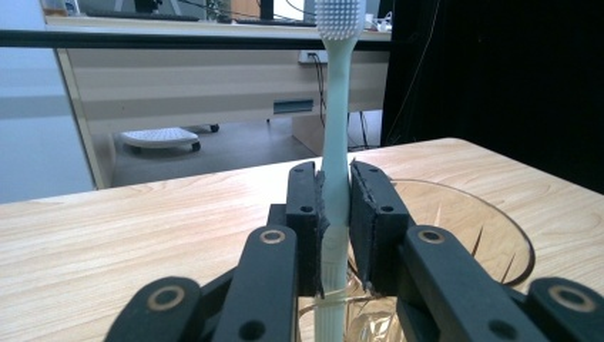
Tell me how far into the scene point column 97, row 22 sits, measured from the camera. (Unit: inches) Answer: 41.2 in, roughly.
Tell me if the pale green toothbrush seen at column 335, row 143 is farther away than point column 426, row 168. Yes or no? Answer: no
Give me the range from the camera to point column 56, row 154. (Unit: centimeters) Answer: The camera is 117.7 cm from point column 56, row 154.
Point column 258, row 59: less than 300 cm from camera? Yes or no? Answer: yes
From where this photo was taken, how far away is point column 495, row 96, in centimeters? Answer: About 119.2 cm from the camera.
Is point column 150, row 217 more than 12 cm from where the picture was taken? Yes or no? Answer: yes
